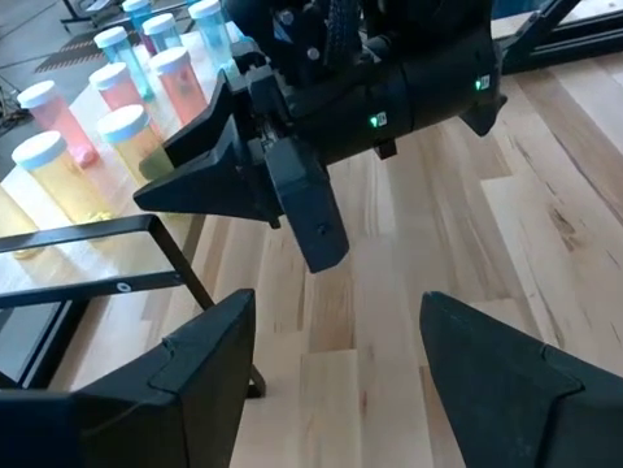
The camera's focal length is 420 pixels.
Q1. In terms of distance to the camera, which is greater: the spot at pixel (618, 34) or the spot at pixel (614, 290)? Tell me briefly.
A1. The spot at pixel (618, 34), by depth.

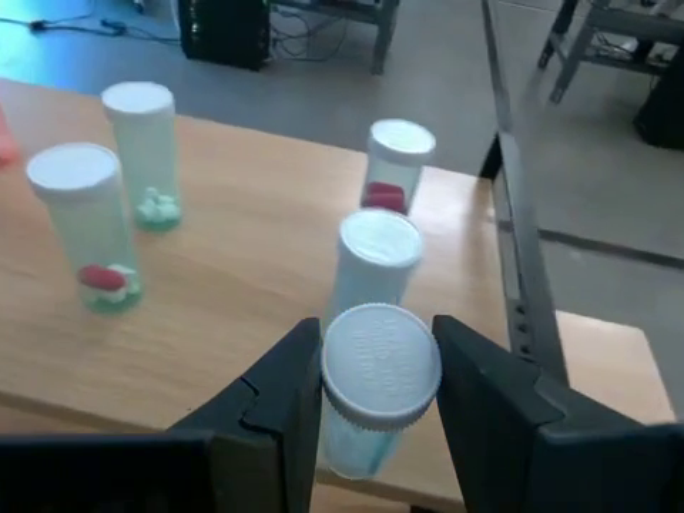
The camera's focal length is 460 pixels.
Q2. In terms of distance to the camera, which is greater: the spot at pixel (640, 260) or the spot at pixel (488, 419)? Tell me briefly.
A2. The spot at pixel (640, 260), by depth.

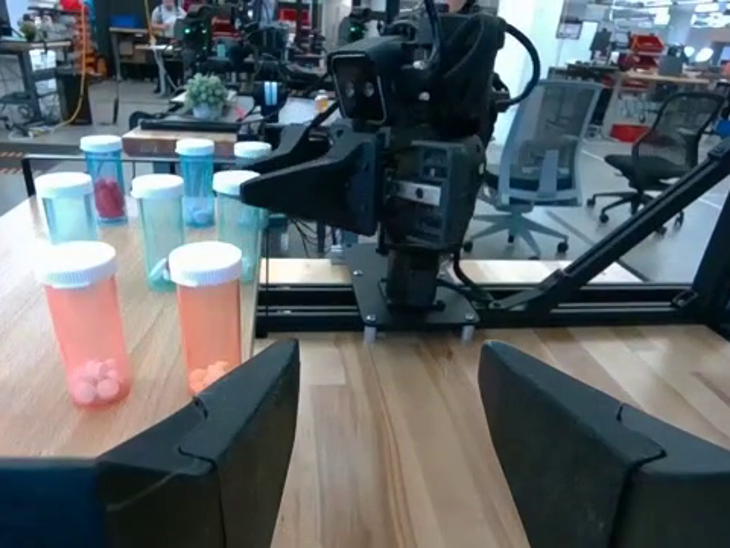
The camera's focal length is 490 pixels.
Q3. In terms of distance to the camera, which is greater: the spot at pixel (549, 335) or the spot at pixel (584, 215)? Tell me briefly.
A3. The spot at pixel (584, 215), by depth.

